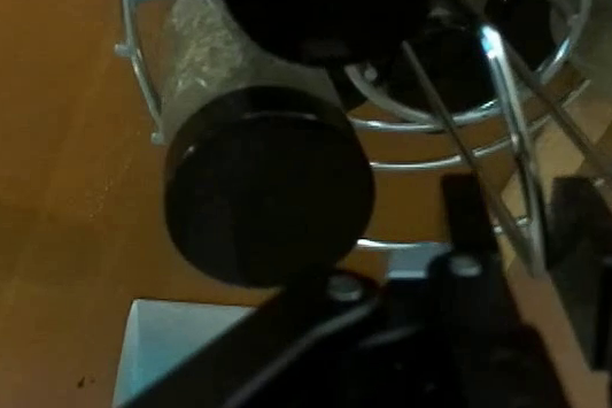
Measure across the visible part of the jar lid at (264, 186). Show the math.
Physical size: about 4.2 cm
Endpoints: (164, 186), (373, 186)
Apparent size = 373 - 164 = 209 px
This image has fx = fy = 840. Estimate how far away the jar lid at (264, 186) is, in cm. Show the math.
Distance from the camera = focal length * physical size / apparent size = 840 * 4.2 / 209 = 16.9 cm
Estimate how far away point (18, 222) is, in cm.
41.2
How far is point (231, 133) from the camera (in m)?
0.16
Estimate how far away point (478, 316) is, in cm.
10.7
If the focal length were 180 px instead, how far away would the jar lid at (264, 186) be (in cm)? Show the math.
Distance from the camera = focal length * physical size / apparent size = 180 * 4.2 / 209 = 3.6 cm
